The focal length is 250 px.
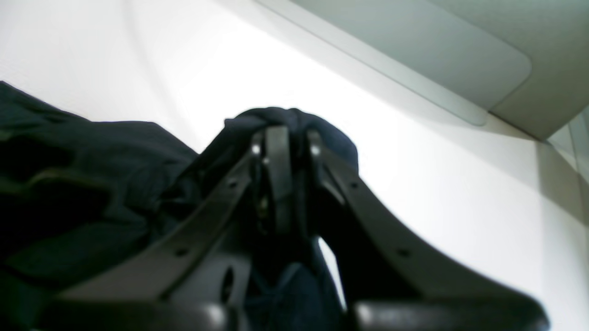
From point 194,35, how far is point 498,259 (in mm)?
493

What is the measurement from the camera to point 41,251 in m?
0.18

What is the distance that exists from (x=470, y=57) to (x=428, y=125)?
5.24 inches

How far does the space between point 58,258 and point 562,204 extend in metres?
0.59

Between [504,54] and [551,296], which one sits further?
[504,54]

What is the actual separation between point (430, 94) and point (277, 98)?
0.28 meters

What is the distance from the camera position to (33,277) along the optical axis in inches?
6.63

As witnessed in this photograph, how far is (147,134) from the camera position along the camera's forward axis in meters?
0.26

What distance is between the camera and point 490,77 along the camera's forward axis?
1.329 feet

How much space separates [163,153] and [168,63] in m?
0.15

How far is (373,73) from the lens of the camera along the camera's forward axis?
1.422 ft

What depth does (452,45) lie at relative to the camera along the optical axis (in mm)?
401

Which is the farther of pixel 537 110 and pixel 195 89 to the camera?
pixel 537 110

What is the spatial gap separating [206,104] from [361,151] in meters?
0.20

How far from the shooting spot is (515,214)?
33.1 centimetres

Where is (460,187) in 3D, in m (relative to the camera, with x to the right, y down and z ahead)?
(0.220, 0.029, 0.333)

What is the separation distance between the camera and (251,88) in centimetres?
34.1

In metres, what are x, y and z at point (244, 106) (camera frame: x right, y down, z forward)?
(-0.064, -0.075, 0.319)

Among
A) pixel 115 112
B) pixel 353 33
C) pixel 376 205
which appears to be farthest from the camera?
pixel 353 33

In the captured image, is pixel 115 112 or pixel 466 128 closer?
pixel 115 112

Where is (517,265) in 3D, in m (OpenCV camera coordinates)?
(0.256, 0.114, 0.286)

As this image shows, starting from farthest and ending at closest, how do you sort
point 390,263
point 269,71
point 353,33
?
point 353,33 > point 269,71 > point 390,263

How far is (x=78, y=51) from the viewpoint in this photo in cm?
30.4
